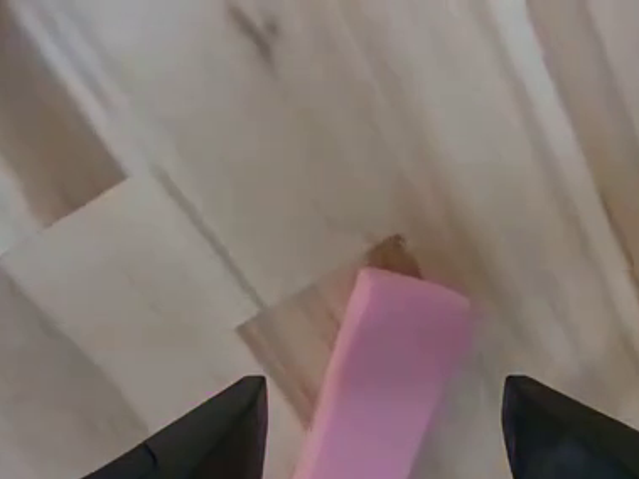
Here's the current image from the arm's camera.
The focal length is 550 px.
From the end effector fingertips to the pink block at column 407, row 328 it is 18 mm.
